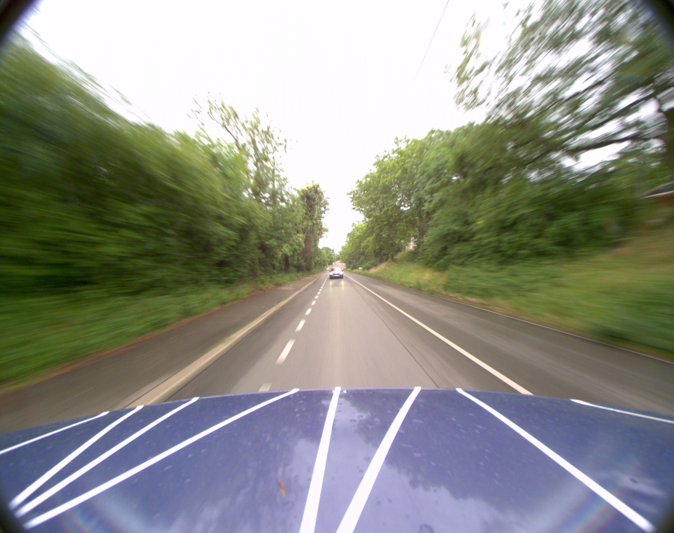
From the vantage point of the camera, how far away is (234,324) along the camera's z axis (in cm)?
659

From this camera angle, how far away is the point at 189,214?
677cm

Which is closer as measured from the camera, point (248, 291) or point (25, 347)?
point (25, 347)

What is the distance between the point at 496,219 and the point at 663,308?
591 cm

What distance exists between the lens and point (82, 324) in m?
4.21

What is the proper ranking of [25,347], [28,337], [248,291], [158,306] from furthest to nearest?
[248,291] > [158,306] > [28,337] > [25,347]

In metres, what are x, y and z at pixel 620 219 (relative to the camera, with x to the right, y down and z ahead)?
(9.74, -1.72, 8.16)

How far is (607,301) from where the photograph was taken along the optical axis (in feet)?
20.2

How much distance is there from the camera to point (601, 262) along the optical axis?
25.5ft

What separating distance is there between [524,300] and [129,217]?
436 inches

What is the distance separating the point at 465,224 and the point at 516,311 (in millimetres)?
7939

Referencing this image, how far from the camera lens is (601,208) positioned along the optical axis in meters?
8.18

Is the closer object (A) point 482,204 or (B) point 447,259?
(A) point 482,204

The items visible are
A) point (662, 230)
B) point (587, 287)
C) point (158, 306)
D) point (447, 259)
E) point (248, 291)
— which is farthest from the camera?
point (447, 259)

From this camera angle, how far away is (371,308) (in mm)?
9322

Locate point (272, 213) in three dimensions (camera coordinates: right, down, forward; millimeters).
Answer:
(-3828, -3224, 13674)

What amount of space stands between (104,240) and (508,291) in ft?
39.6

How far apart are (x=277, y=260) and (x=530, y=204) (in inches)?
684

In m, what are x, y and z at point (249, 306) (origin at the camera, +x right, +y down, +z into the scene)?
(-3.56, 1.48, 9.47)

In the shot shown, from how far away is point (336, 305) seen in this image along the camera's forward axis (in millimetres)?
10171

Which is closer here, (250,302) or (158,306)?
(158,306)

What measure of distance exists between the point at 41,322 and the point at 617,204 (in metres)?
15.8

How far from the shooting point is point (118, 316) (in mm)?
5033
